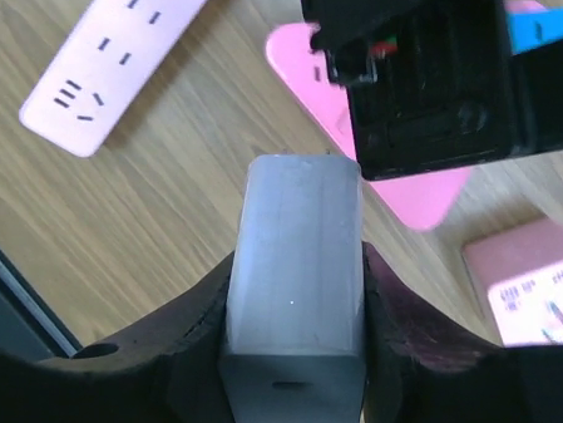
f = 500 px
Ranking point (518,202) and point (119,300) by depth, the farther comes out as point (119,300).
The scene depth at point (74,146) is 29.4cm.
The estimated depth of point (336,388) from the camera is 10.3cm.
From where the picture was taken, point (9,303) is about 36.0cm away.
The straight-line distance between point (282,166) and point (336,388) is 5.5cm.
From where the picture was taken, point (473,70) is about 10.2cm away.
Point (282,166) sits 12.7cm from the camera.
